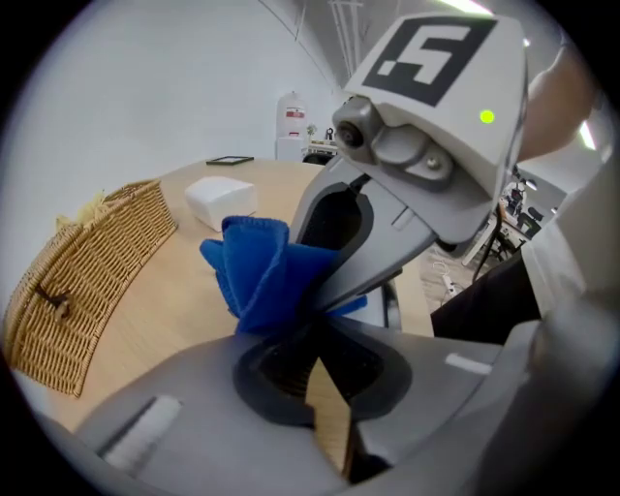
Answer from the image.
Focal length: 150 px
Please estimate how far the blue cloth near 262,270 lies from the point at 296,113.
178.0 cm
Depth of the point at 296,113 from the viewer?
118.6 cm
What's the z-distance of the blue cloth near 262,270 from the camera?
8.5 cm
